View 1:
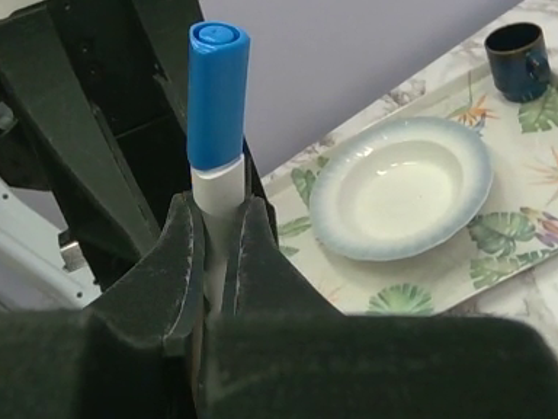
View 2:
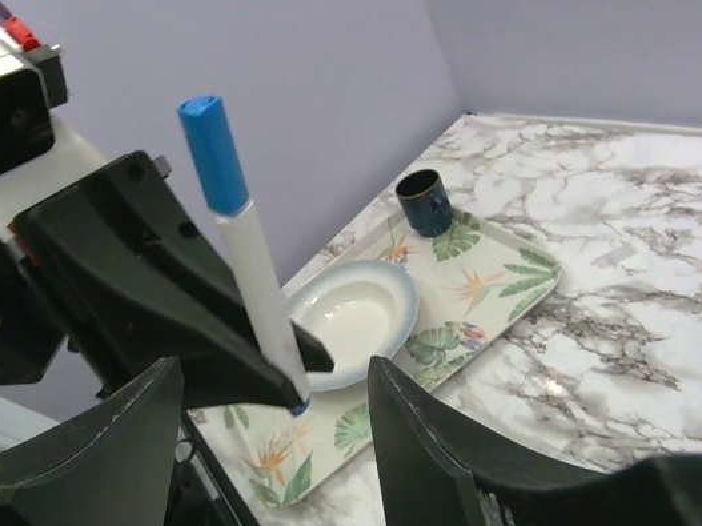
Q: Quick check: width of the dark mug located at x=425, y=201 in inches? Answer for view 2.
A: 2.5 inches.
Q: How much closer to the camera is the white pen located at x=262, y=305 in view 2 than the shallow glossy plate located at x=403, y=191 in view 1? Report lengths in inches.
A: 19.4 inches.
